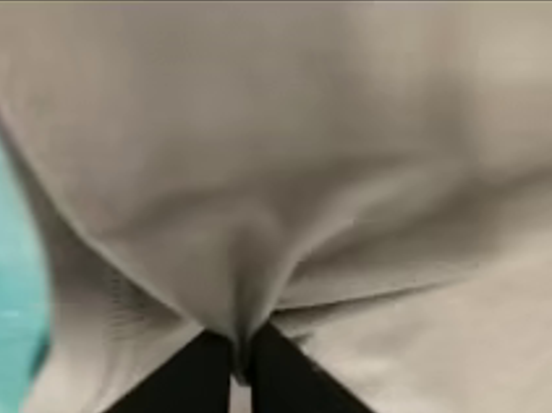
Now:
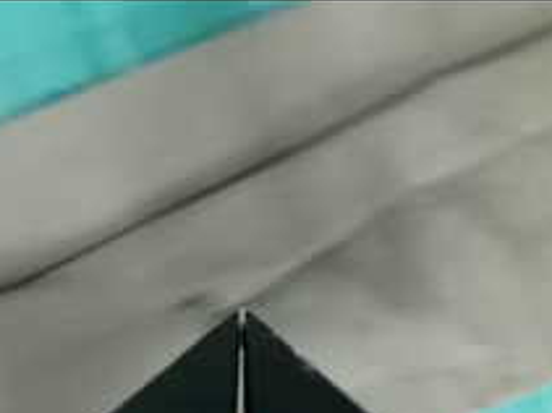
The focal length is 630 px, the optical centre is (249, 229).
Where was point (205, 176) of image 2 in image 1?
out of view
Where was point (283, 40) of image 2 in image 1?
out of view
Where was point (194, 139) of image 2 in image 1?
out of view
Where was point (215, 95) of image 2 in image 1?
out of view
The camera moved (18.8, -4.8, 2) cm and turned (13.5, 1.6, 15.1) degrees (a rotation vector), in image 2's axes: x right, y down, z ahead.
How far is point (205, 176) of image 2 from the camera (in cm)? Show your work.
Match in image 1: out of view, so can't triangulate
Estimated depth ≈ 21.2 cm
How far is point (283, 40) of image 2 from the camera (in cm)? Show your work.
Match in image 1: out of view, so can't triangulate
Estimated depth ≈ 21.3 cm
